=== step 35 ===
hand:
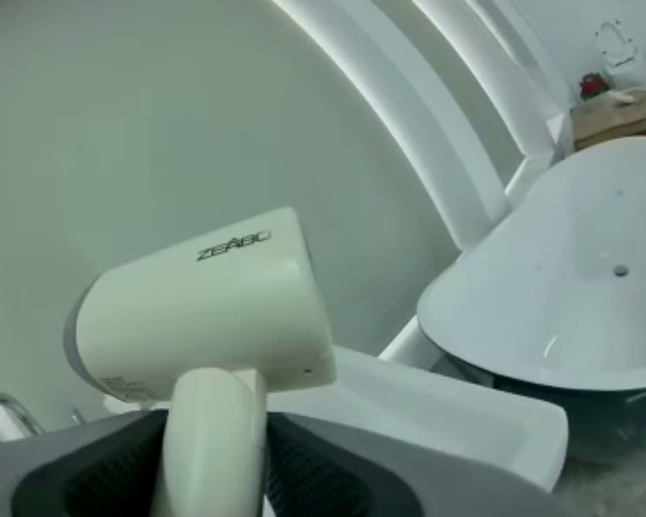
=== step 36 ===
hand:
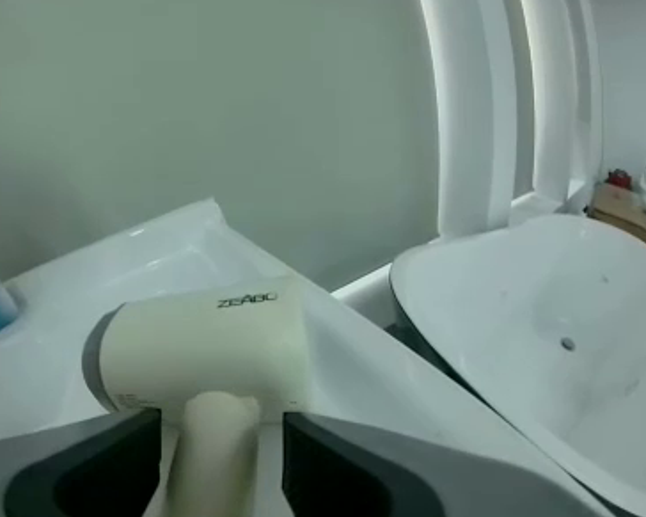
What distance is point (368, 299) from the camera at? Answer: around 62.0 centimeters
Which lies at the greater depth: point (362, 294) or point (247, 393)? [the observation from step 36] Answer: point (362, 294)
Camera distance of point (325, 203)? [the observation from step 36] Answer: around 64.6 centimeters
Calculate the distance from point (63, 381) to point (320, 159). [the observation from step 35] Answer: around 94.7 centimeters
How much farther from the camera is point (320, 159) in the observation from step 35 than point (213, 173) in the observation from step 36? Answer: 33.2 centimeters
